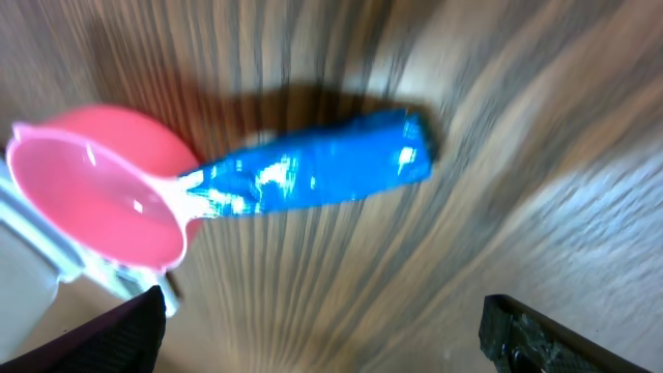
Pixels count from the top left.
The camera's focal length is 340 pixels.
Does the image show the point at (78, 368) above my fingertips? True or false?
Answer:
False.
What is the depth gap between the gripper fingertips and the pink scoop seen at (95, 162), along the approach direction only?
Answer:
64 mm.
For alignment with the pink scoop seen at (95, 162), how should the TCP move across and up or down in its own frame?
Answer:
Left: 101 mm; up: 20 mm.
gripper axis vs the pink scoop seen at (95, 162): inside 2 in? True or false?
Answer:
False.
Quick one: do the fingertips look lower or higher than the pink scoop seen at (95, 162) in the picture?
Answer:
Lower.
